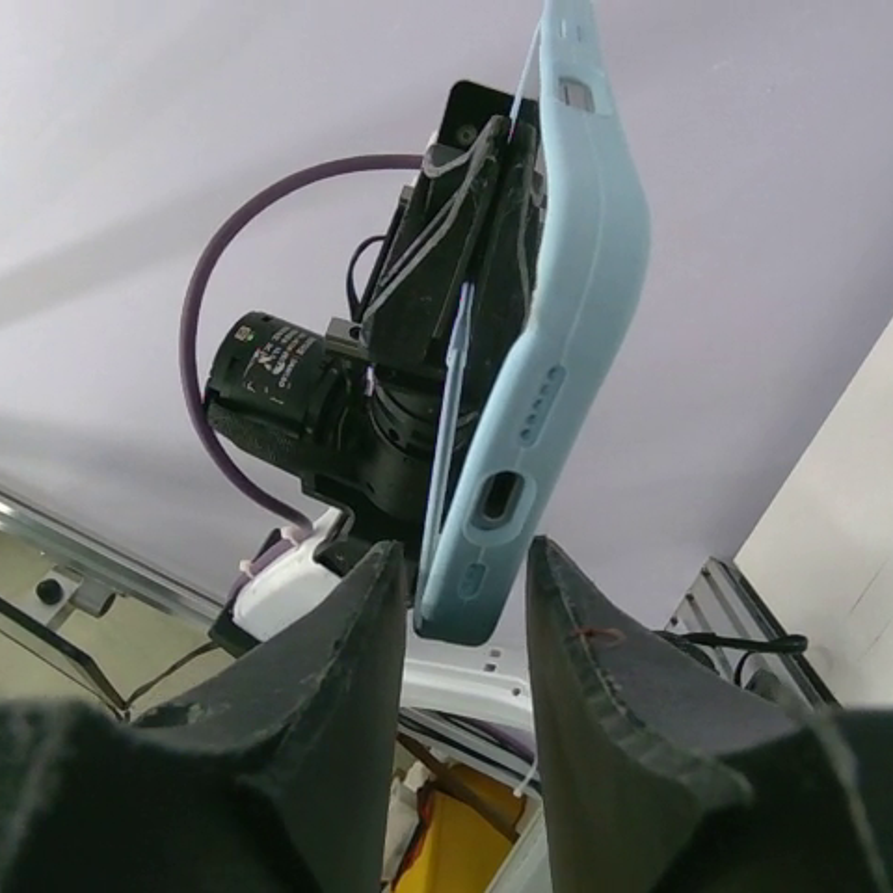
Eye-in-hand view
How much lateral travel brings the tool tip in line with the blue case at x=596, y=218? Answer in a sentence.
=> The lateral move that lines the hand up with the blue case is 1.4 centimetres right.
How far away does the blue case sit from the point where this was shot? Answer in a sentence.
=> The blue case sits 8.9 centimetres from the camera.
